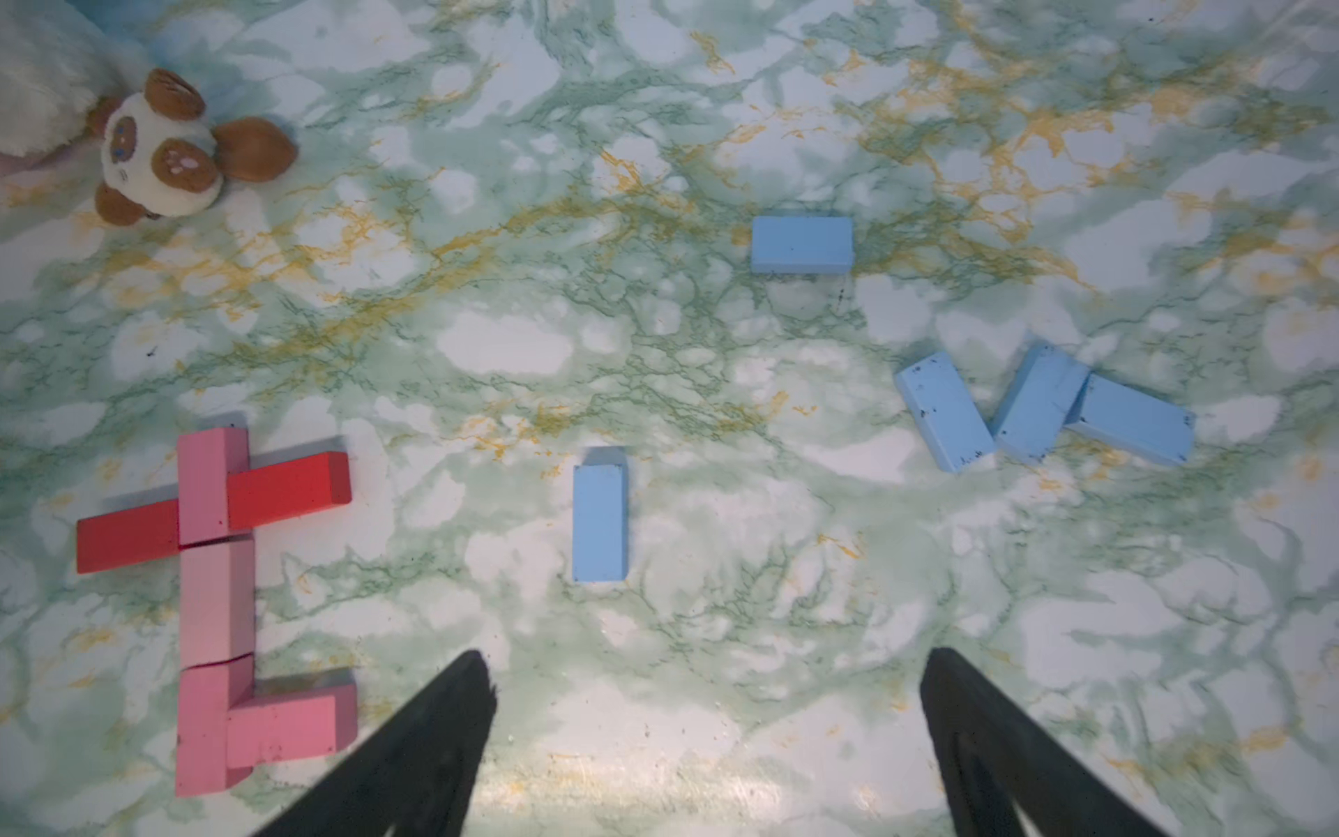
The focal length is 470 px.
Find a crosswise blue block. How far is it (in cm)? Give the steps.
Pixel: (597, 480)
Edge pixels: (573, 523), (626, 523)
Apparent span = 626 - 573 = 53 px
Actual span ≈ 3.0 cm
Depth = focal length * actual span / apparent span = 470 * 3.0 / 53 = 26.6 cm
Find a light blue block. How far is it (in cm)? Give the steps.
Pixel: (1118, 416)
Edge pixels: (1077, 399), (1192, 444)
Apparent span = sqrt((1192 - 1077)^2 + (444 - 399)^2) = 123 px
Actual span ≈ 6.8 cm
Depth = focal length * actual span / apparent span = 470 * 6.8 / 123 = 26.0 cm
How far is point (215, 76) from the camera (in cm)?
32.7
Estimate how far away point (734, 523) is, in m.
0.276
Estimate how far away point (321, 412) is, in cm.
29.2
